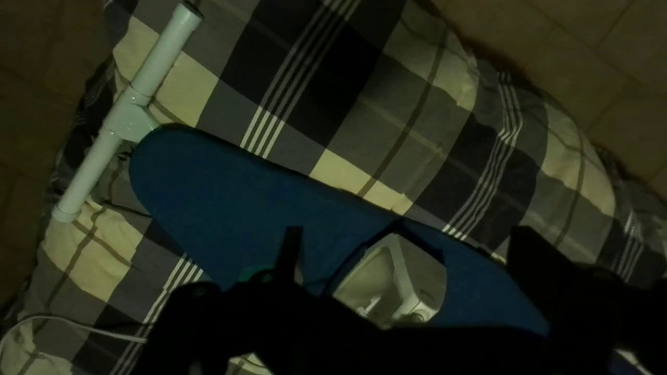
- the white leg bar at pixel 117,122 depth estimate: 0.505m
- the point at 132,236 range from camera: 0.548m
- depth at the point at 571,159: 0.579m
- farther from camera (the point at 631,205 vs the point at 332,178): the point at 631,205
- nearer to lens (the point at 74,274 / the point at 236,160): the point at 236,160
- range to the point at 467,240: 0.540m
